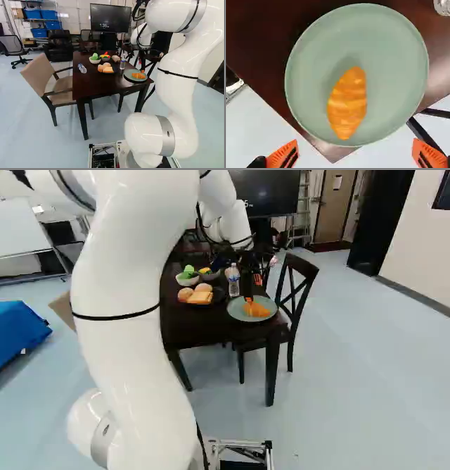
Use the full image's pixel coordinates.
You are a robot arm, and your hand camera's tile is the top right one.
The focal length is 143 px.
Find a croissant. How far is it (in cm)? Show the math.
Position in the image: (347, 103)
Opposite edges: (327, 103), (366, 103)
Apparent size = 366 - 327 = 39 px
True size ~ 6.5 cm
Distance = focal length * true size / apparent size = 143 * 6.5 / 39 = 23.8 cm
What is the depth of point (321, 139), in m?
0.275
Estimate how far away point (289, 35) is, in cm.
20.2
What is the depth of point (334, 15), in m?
0.191
